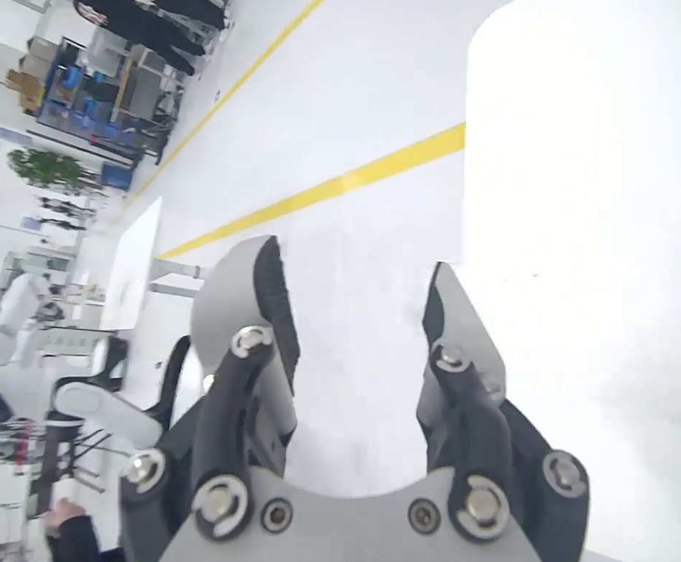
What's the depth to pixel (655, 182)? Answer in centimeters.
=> 27.1 centimeters
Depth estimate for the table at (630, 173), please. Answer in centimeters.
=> 28.7 centimeters
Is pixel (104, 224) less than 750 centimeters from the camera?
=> yes
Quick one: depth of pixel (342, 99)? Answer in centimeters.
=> 175.0 centimeters
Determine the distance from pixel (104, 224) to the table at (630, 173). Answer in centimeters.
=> 668.2 centimeters
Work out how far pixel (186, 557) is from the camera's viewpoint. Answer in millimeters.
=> 58 millimeters
